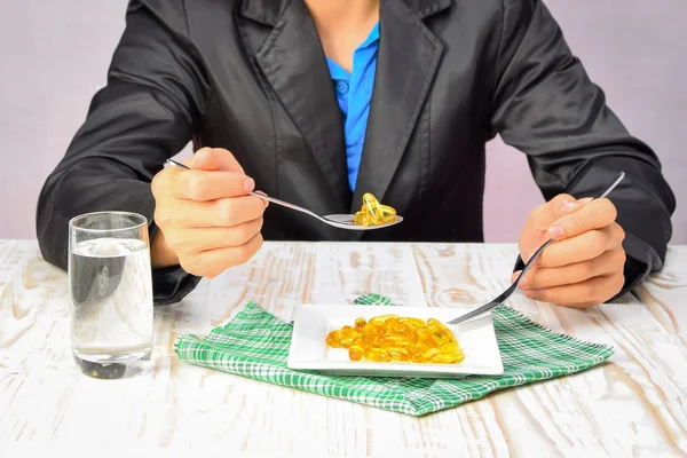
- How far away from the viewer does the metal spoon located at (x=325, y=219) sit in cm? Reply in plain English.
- Looking through the camera, the metal spoon located at (x=325, y=219) is about 128.4cm away.
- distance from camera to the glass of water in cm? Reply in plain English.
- The glass of water is at a depth of 109.1cm.
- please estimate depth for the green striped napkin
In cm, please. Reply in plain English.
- The camera's distance to the green striped napkin comes out to 106.1cm.
